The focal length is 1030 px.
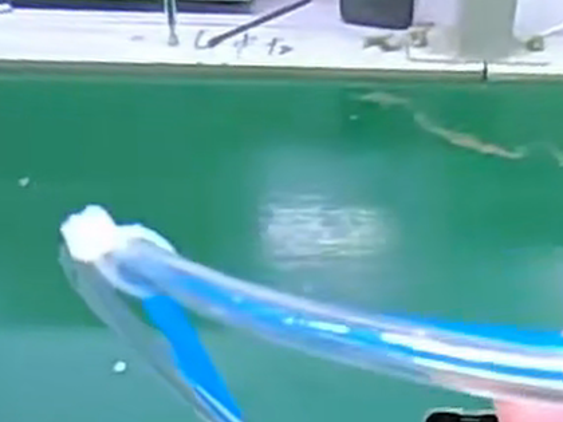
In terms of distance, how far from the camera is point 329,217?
609 mm

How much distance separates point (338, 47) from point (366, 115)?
3.71 inches

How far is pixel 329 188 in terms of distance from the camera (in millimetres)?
621

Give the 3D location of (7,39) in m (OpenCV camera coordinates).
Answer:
(-0.178, -0.113, 0.706)

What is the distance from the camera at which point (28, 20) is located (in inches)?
28.93

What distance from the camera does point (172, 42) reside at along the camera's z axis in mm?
719

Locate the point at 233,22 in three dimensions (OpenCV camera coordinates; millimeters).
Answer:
(-33, -135, 746)

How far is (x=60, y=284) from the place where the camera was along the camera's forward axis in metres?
0.659

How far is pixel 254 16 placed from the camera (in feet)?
2.467

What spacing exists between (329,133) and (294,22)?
0.137 metres

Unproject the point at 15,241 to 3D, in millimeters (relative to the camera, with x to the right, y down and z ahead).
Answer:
(-163, 19, 669)

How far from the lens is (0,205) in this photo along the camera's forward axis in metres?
0.673

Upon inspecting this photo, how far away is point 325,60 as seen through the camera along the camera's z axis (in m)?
0.722

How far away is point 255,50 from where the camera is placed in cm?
72.6

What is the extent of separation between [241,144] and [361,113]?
0.080 meters
